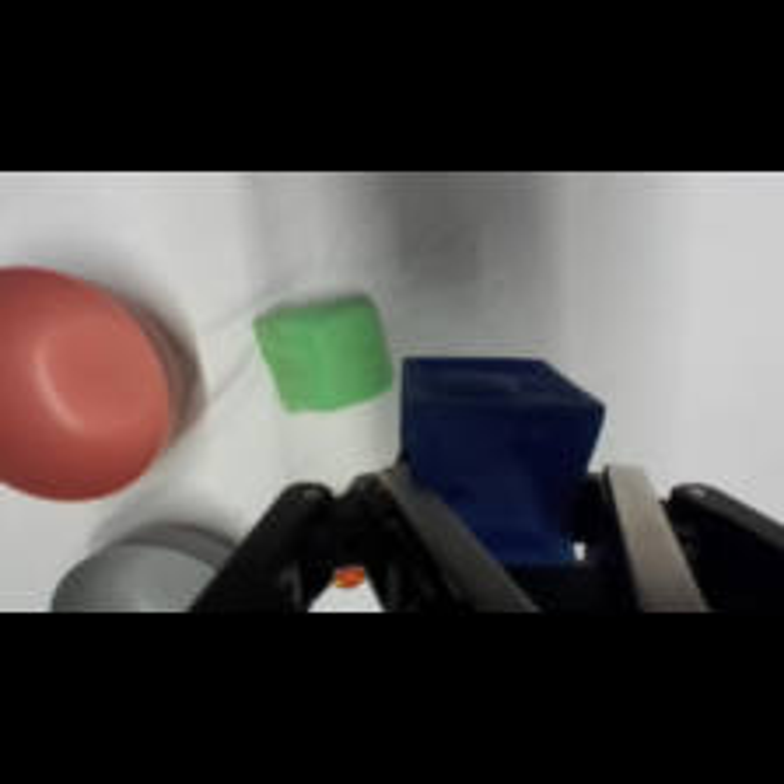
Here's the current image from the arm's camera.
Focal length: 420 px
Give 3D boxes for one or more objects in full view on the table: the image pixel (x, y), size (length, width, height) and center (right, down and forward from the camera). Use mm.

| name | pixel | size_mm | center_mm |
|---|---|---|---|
| green cube | [323, 358] | [97, 78, 41] | [-52, -28, 327] |

